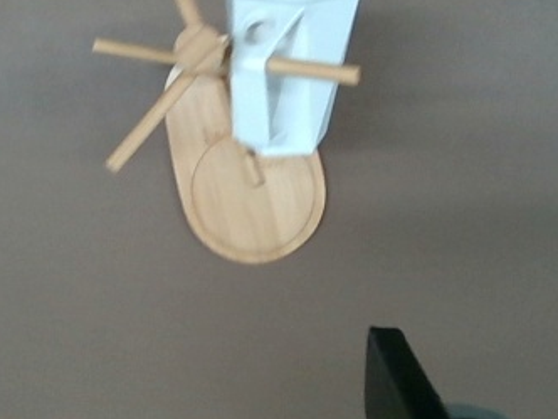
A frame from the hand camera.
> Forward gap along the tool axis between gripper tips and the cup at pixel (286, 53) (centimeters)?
22.5 cm forward.
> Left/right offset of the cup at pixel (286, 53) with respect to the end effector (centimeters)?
5.1 cm right or so.
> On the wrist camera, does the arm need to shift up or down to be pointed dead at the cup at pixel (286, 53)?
Up, toward the cup at pixel (286, 53).
